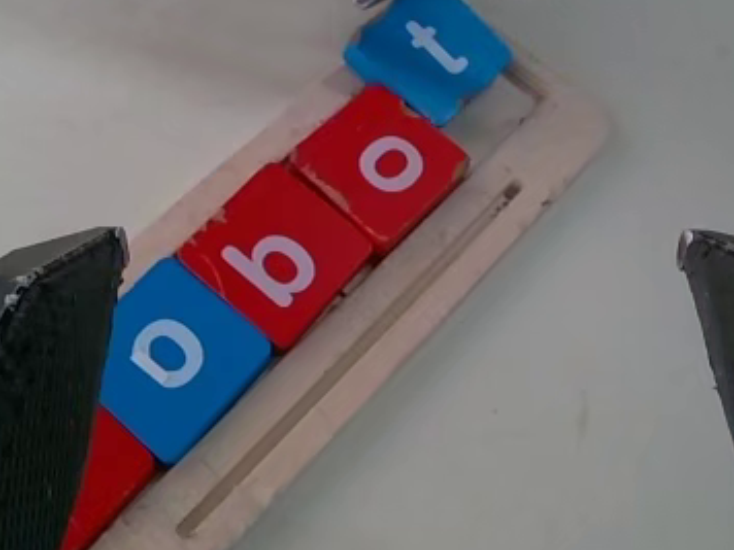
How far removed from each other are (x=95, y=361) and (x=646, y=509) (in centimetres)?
12.3

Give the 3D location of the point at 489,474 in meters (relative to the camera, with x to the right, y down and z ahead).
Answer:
(0.024, 0.040, 0.169)

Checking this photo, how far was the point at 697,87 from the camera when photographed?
212 millimetres

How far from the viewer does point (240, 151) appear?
18.3 centimetres

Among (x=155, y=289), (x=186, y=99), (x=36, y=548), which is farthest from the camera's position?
(x=186, y=99)

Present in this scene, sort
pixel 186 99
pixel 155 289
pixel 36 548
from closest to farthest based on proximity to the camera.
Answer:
pixel 36 548 < pixel 155 289 < pixel 186 99

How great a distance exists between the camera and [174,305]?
16.2 centimetres

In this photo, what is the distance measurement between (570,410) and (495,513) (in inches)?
1.07

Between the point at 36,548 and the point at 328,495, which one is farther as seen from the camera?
the point at 328,495

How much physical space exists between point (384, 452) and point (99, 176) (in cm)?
8.6

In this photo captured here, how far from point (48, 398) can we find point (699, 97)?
0.186 m

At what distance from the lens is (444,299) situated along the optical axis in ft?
0.587

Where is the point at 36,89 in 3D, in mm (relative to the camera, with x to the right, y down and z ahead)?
(-78, -43, 184)

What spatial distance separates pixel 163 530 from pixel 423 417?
5.5cm

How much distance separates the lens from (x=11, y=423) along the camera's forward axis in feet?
0.230

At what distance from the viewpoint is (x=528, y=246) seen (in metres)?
0.189

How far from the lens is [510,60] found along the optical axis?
0.202 m

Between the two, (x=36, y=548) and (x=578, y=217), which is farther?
(x=578, y=217)

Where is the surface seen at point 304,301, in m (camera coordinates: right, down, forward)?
(-0.013, 0.005, 0.167)

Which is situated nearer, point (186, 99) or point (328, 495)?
point (328, 495)

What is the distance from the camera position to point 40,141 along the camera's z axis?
18.0cm

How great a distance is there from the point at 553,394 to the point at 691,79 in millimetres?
96

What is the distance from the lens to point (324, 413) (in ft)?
0.542
